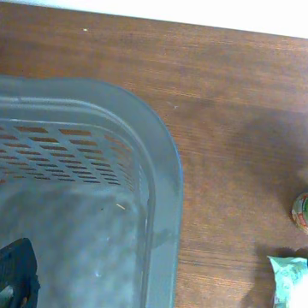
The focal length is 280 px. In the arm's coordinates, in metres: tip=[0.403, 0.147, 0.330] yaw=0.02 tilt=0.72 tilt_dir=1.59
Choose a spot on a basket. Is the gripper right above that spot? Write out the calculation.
Basket: pixel (155, 171)
Going straight down, the gripper lands at: (172, 244)
Offset right in the picture ≈ -0.010 m
Offset up in the picture ≈ 0.041 m
Picture right, in the arm's axes = (cos(yaw), sin(yaw)) = (cos(0.02), sin(0.02)) = (1.000, 0.020)
Picture up, in the arm's axes = (-sin(yaw), cos(yaw)) = (-0.020, 1.000)
Move = offset right × picture right + offset up × picture up = -0.010 × (1.000, 0.020) + 0.041 × (-0.020, 1.000) = (-0.011, 0.041) m
Target = tip + move = (0.403, 0.147) + (-0.011, 0.041) = (0.392, 0.188) m
Distance to move = √((-0.011)² + 0.041²) = 0.042 m
Lined up (within 0.02 m)? 0.042 ≥ 0.02, so no
